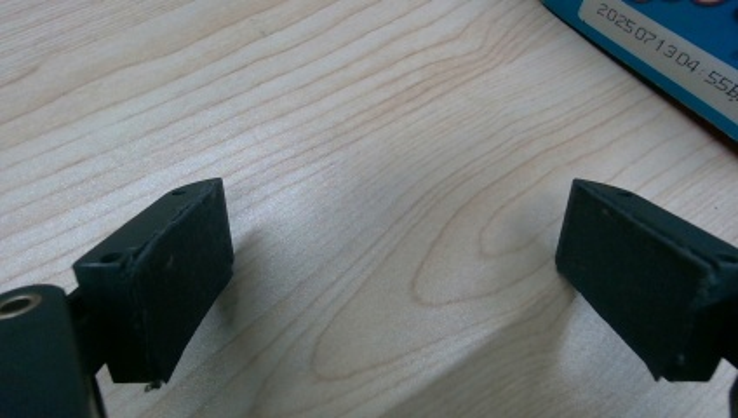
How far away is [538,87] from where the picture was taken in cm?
12.2

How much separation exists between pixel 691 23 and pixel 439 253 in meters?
0.09

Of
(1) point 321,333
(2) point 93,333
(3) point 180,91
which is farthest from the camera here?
(3) point 180,91

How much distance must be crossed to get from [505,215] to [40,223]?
12.7cm

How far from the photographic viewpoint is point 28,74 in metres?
0.12

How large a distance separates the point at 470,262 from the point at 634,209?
39 mm

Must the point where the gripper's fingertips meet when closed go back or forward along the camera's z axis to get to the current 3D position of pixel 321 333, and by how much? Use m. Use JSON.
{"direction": "back", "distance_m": 0.020}

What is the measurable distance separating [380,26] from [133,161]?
0.298 feet

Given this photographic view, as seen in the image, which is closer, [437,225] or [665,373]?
[665,373]

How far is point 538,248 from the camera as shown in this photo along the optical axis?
10.0 centimetres

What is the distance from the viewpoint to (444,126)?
11.6cm

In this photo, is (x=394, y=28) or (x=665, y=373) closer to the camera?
(x=665, y=373)

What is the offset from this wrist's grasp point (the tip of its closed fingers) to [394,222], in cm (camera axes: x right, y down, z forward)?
(-0.3, 0.2, -0.8)

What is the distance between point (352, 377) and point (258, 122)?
7.7cm

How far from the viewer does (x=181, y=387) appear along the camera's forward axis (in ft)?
0.28

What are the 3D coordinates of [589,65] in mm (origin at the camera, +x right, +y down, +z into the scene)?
(74, -48, 125)

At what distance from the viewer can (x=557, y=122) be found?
11.6cm

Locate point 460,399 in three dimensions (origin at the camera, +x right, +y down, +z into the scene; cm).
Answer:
(2.1, 4.4, 8.6)

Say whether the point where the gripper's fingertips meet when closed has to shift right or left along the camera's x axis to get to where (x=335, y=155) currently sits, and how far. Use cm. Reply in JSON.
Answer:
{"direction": "left", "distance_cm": 2.0}

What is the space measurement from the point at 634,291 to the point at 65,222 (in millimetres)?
137

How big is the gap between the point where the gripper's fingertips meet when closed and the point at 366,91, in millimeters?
42

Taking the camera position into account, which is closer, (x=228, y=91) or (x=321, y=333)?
(x=321, y=333)

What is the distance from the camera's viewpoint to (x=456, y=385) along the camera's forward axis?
87 mm

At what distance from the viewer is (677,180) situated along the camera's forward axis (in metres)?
0.11

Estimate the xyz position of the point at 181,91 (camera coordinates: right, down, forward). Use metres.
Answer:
(-0.060, -0.038, 0.120)

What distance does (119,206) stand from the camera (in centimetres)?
10.4

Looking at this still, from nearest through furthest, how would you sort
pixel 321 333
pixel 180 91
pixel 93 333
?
pixel 93 333 < pixel 321 333 < pixel 180 91
